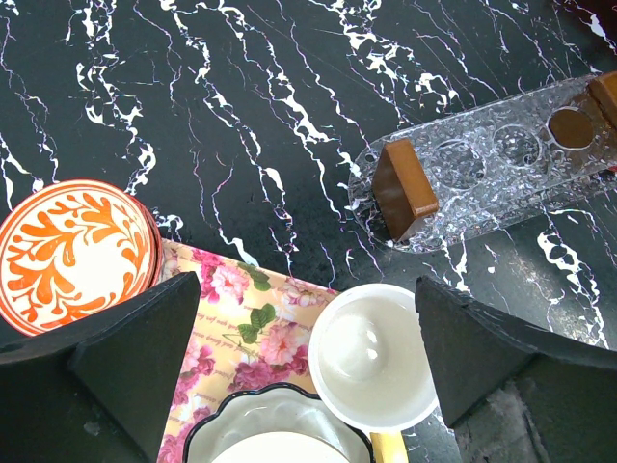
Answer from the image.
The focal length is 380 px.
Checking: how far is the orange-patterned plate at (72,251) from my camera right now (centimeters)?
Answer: 30.1
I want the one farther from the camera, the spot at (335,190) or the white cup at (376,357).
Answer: spot at (335,190)
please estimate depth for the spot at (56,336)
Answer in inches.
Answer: 3.2
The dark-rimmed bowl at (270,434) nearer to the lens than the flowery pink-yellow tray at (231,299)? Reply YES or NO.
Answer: YES
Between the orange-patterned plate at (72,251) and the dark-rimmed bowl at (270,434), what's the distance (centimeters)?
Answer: 21.3
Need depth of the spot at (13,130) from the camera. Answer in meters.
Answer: 0.370
